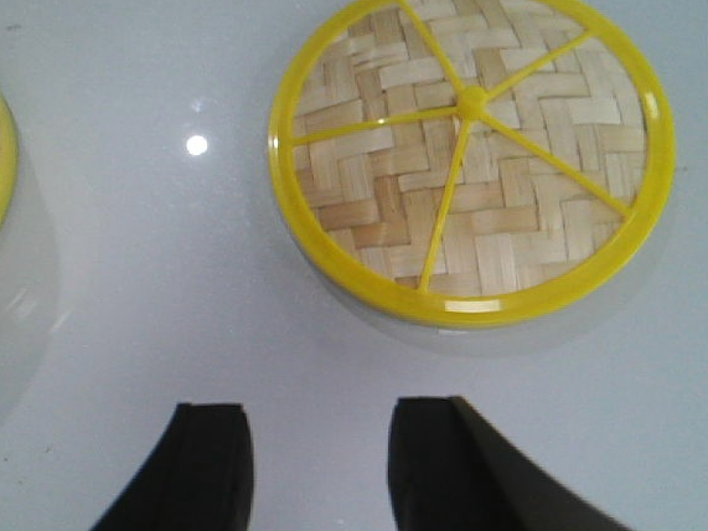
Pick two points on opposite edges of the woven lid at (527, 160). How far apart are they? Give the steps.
Physical size ≈ 21.6 cm
Opposite edges: (272, 160), (672, 160)
Size in the image = 672 - 272 = 400 px
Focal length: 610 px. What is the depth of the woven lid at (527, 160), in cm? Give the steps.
Depth = focal length × physical size / size in the image = 610 × 21.6 / 400 = 32.9 cm
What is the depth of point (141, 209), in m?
0.368
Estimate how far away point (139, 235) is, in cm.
36.3
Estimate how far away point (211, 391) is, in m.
0.334
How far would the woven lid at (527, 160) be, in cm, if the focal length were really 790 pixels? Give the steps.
Depth = focal length × physical size / size in the image = 790 × 21.6 / 400 = 42.7 cm
